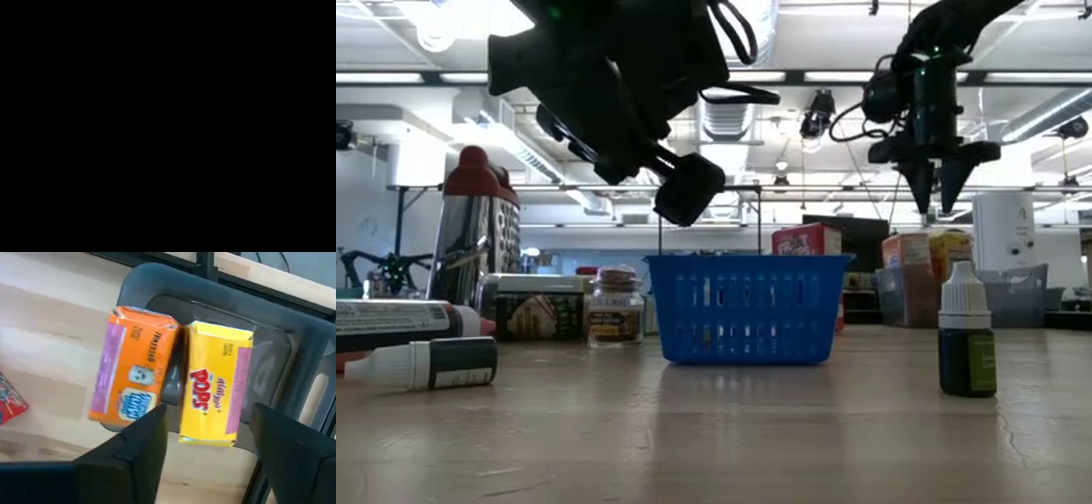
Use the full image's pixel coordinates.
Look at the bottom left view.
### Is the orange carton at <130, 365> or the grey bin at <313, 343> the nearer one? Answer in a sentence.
That's the orange carton.

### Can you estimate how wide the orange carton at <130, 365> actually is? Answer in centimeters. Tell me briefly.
3.9 cm or so.

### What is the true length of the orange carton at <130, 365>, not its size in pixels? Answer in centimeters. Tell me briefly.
7.4 cm, roughly.

